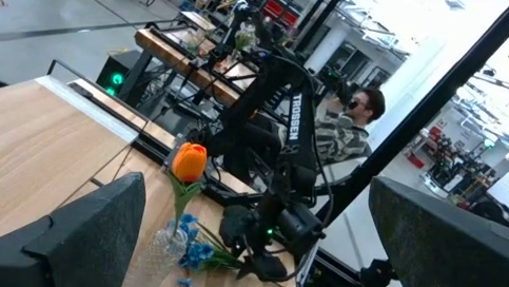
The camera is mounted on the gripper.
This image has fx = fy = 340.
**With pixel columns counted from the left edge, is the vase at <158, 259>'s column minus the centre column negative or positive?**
Negative.

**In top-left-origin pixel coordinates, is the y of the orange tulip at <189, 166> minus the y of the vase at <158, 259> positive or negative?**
Negative.

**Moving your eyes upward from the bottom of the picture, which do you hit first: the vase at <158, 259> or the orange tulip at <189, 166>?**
The vase.

